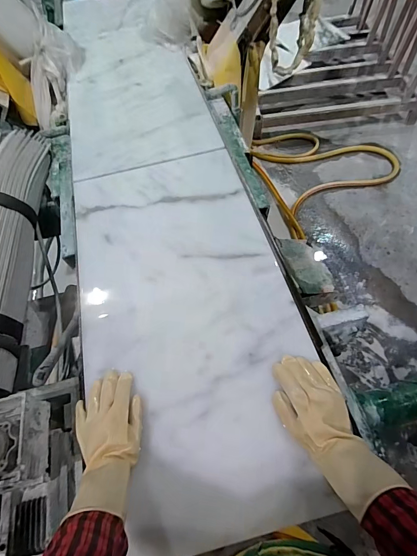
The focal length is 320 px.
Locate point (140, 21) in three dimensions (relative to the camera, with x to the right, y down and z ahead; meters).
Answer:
(-0.289, -1.071, 1.436)

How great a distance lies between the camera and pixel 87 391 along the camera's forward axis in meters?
0.588

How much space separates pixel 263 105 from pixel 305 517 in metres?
2.466

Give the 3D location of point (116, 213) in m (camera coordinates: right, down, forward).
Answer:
(-0.243, -0.168, 0.857)

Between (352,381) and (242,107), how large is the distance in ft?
3.983

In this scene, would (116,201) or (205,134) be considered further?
(205,134)

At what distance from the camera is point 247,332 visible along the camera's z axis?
0.637m

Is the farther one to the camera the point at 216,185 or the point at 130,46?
the point at 130,46

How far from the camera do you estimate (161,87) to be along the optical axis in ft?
3.839

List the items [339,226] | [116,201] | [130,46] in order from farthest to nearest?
[339,226] > [130,46] > [116,201]

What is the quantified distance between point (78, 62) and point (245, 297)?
1.192 meters

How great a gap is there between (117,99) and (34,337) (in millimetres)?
875

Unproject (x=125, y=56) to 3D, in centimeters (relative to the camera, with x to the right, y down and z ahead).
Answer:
(-32.7, -86.1, 132.4)

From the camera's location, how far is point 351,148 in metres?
2.082

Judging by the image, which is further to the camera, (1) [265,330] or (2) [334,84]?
(2) [334,84]

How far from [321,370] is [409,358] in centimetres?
100.9

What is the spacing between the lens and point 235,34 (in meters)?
1.186

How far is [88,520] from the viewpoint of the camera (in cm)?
35.2

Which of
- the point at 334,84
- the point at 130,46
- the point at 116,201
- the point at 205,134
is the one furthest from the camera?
the point at 334,84

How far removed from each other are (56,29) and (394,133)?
194.3 centimetres

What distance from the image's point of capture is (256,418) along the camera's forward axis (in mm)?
532

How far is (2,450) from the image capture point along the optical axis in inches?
19.02

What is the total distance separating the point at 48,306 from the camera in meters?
1.145
